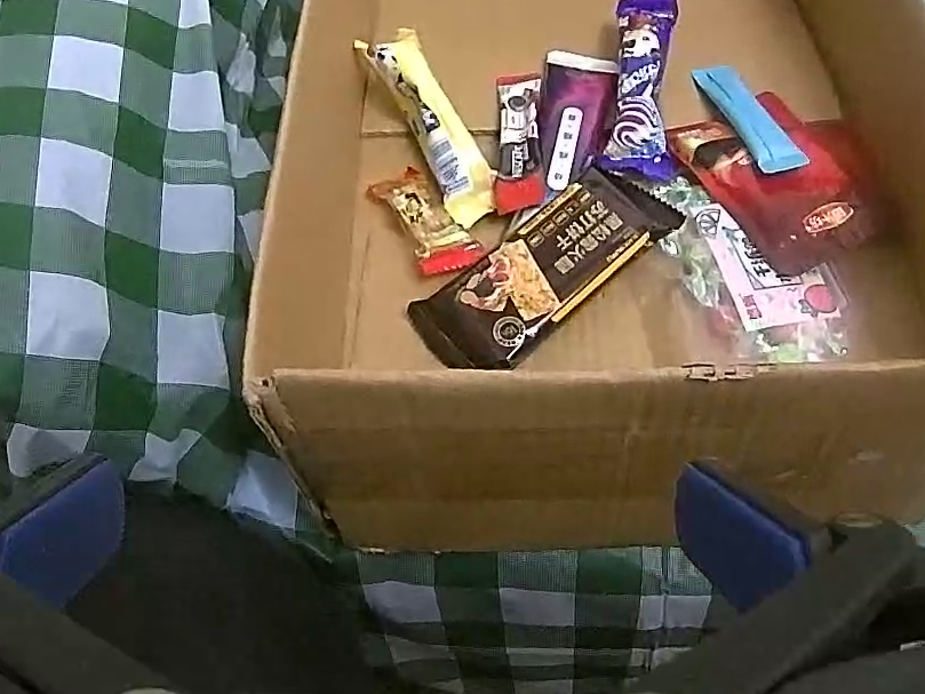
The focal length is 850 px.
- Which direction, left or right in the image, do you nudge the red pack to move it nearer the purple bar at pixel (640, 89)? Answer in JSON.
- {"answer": "left"}
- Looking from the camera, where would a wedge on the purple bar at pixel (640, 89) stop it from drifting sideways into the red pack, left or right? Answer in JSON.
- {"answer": "right"}
